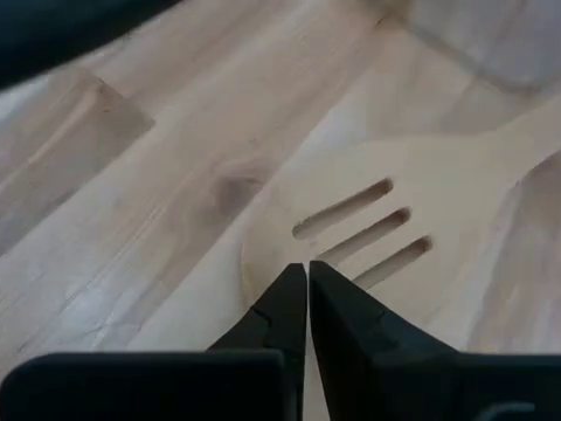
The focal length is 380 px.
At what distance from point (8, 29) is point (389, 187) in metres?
0.148

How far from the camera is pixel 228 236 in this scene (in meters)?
0.120

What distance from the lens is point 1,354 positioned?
0.304 ft

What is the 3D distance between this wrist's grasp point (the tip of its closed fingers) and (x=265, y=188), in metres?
0.037

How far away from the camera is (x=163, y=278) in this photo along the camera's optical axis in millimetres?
111

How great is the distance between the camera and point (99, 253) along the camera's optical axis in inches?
4.28

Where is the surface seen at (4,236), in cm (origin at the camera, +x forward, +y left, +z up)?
(10.4, 7.7, -0.7)

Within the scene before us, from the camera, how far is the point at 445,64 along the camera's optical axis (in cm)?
18.5

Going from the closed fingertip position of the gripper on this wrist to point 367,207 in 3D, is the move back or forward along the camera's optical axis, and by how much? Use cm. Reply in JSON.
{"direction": "forward", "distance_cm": 2.8}

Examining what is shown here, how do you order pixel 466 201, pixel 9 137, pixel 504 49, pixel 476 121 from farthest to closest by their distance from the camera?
pixel 504 49 > pixel 476 121 > pixel 466 201 > pixel 9 137

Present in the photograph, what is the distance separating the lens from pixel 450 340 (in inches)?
4.99

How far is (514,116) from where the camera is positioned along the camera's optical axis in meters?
0.183

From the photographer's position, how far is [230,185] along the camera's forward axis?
0.128 metres

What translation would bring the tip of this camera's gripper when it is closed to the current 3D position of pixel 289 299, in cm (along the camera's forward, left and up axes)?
(-3.1, 0.7, 0.2)

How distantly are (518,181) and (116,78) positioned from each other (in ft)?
0.553

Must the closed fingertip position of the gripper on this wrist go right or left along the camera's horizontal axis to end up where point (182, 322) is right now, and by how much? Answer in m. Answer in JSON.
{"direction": "left", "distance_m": 0.036}

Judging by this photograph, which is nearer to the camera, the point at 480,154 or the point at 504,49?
the point at 480,154

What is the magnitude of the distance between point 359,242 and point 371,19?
11.7 cm

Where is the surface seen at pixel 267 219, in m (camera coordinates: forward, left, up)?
(0.126, 0.005, -0.003)

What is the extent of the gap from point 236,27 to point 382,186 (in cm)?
9.0

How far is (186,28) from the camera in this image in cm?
15.2

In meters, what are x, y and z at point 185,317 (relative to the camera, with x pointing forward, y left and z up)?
(0.108, 0.027, -0.031)

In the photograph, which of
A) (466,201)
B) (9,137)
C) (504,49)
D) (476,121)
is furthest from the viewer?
(504,49)

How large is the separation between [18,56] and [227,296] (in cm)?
10.8

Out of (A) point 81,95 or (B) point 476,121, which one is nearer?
(A) point 81,95

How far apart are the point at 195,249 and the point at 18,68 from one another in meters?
0.087

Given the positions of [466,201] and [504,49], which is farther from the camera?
[504,49]
